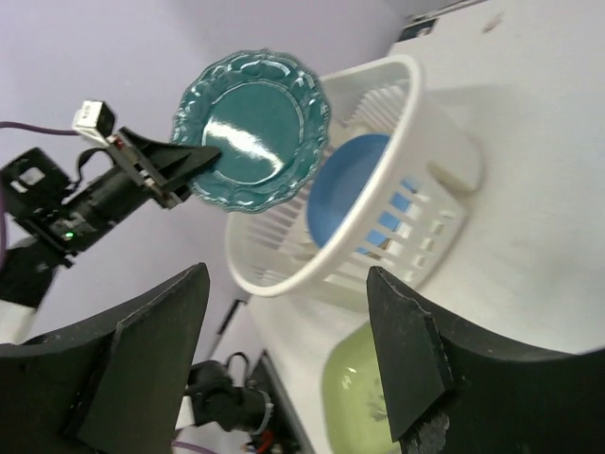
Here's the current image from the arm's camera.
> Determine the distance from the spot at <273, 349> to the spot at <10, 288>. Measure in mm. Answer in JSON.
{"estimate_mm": 411}
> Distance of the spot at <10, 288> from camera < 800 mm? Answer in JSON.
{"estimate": true}
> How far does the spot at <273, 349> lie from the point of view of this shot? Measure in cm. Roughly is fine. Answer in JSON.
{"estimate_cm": 67}
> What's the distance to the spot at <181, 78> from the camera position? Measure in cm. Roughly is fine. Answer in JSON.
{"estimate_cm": 70}
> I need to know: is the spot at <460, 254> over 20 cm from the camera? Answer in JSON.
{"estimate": true}
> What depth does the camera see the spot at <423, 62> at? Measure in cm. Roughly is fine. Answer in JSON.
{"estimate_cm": 66}
